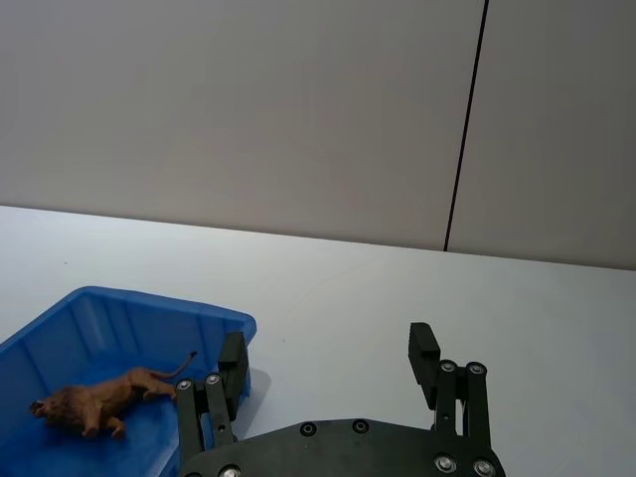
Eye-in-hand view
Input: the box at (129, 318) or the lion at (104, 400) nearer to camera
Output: The lion
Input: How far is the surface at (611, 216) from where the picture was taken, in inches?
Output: Approximately 19.0 inches
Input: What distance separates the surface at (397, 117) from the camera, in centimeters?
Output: Approximately 48.5 centimeters
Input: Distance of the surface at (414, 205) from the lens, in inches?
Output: Approximately 21.1 inches
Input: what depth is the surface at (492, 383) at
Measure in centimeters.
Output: Approximately 35.5 centimeters
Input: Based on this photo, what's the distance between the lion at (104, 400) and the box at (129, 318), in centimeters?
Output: Approximately 7.4 centimeters
